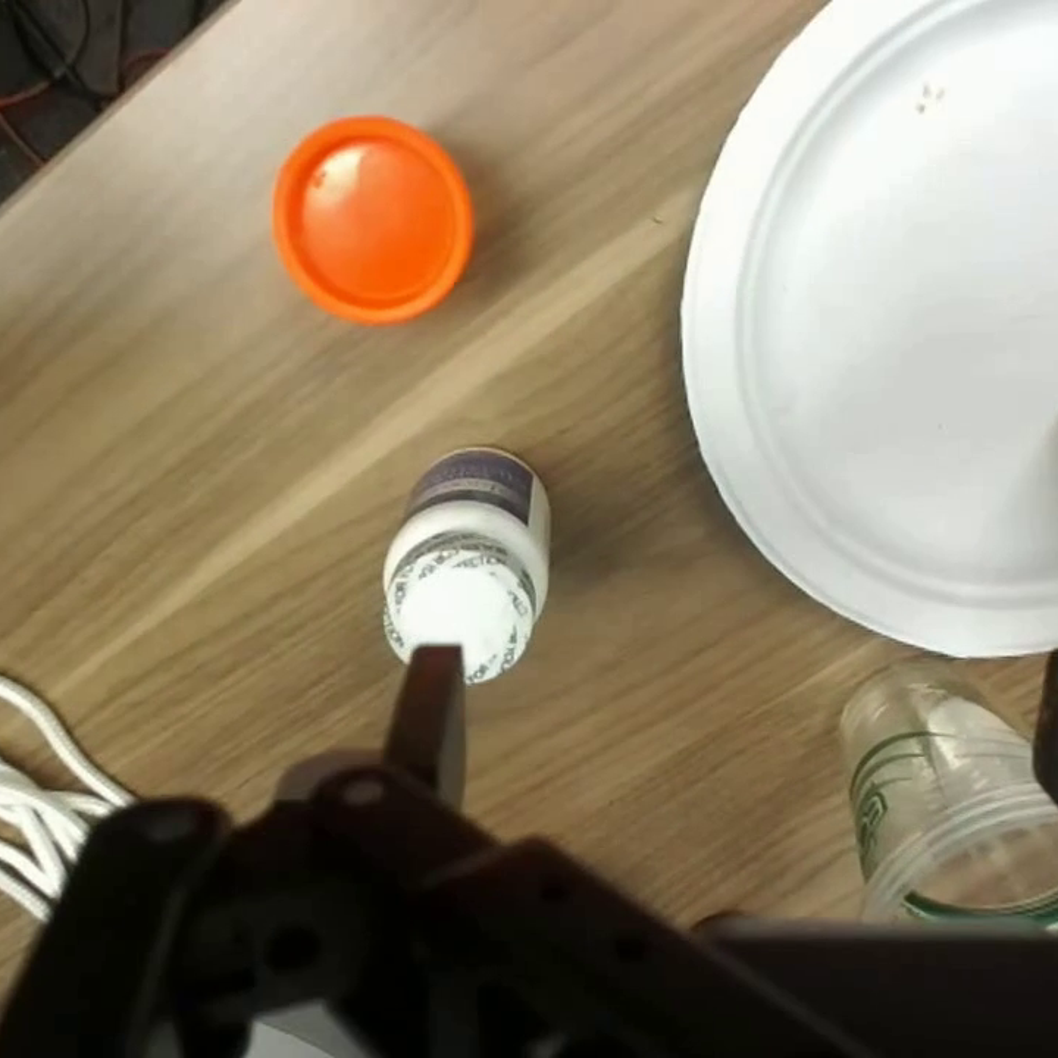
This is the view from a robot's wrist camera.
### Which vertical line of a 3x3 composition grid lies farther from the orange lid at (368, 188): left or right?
Right.

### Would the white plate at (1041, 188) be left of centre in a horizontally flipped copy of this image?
Yes.

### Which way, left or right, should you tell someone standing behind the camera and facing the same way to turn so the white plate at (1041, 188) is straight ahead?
Right.

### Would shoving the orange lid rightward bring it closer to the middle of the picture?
Yes.

